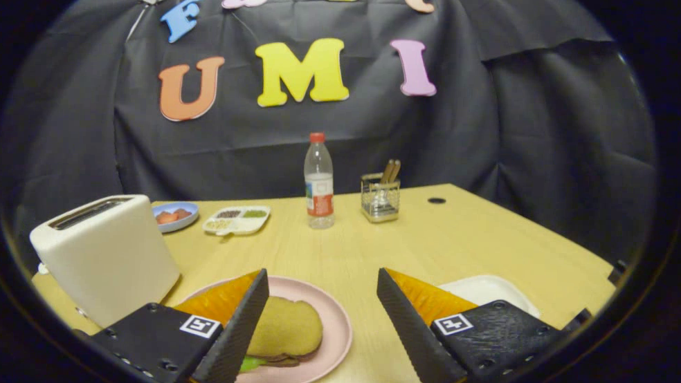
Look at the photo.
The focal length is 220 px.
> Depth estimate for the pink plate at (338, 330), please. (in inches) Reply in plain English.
The pink plate at (338, 330) has a depth from the camera of 7.8 inches.
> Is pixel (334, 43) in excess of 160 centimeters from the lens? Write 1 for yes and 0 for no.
0
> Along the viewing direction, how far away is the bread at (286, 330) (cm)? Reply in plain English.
The depth of the bread at (286, 330) is 17.9 centimeters.
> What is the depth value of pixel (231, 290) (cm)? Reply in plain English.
In camera coordinates, pixel (231, 290) has a depth of 10.7 centimeters.
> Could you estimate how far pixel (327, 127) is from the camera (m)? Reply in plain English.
Seen from the camera, pixel (327, 127) lies at a depth of 0.831 meters.
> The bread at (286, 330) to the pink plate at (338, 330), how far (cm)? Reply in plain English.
Between the bread at (286, 330) and the pink plate at (338, 330), the distance is 5.6 centimeters.
